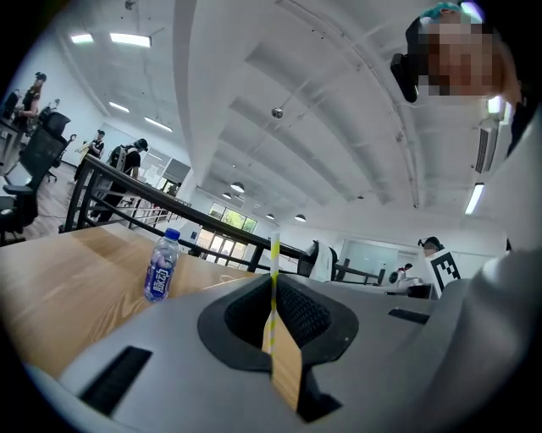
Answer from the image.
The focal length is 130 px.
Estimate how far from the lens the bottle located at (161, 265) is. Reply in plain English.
The range from the camera to the bottle located at (161, 265) is 0.260 m.
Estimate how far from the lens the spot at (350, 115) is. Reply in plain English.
The range from the camera to the spot at (350, 115) is 2.117 m.
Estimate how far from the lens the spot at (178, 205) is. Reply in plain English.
The range from the camera to the spot at (178, 205) is 0.807 m.
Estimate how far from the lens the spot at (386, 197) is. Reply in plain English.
The range from the camera to the spot at (386, 197) is 4.029 m.
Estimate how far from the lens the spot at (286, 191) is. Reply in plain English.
The range from the camera to the spot at (286, 191) is 7.026 m.
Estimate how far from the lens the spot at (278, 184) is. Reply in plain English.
The range from the camera to the spot at (278, 184) is 6.644 m.
